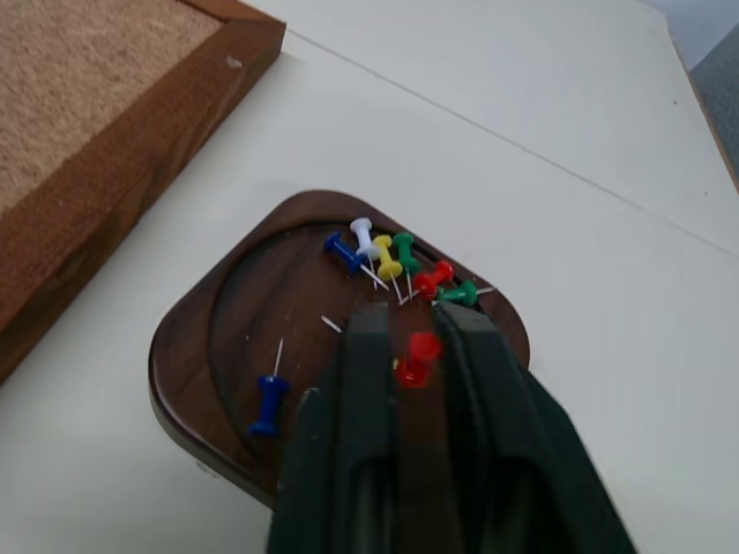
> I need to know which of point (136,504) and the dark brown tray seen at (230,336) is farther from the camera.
The dark brown tray seen at (230,336)
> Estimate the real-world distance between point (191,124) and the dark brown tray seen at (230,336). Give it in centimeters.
7.3 cm
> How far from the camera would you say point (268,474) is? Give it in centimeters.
10.2 cm
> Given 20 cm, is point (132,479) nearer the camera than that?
Yes
